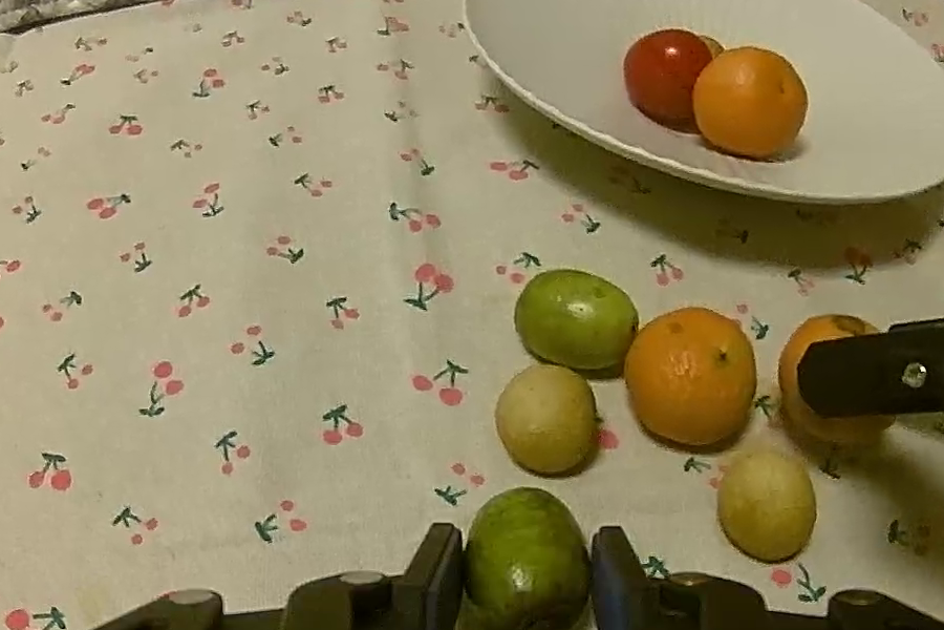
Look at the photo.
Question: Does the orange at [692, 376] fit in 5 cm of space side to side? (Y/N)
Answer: Y.

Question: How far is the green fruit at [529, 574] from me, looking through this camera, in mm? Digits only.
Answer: 149

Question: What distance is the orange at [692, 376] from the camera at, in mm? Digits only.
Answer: 198

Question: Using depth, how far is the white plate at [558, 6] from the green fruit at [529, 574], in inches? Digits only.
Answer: 10.3

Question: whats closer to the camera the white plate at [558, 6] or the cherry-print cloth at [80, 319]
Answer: cherry-print cloth

